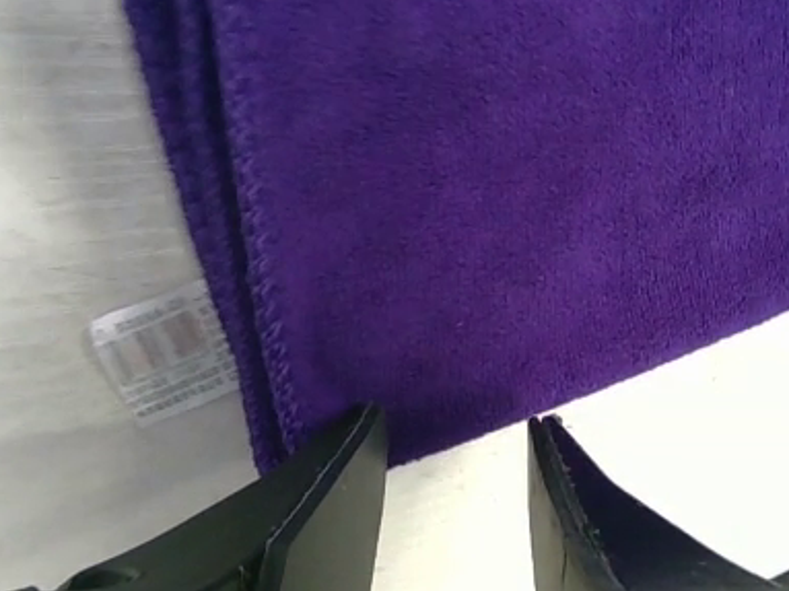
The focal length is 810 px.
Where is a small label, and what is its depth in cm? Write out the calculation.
Pixel: (161, 349)
Endpoints: (109, 376), (221, 334)
Size in pixels = √((221 - 109)² + (376 - 334)²) = 120 px
Real size ≈ 1.9 cm
Depth = focal length × real size / size in pixels = 810 × 1.9 / 120 = 12.8 cm
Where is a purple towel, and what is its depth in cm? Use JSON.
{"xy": [528, 112], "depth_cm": 14.8}
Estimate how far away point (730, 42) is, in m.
0.17
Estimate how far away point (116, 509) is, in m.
0.14
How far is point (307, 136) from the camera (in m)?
0.13
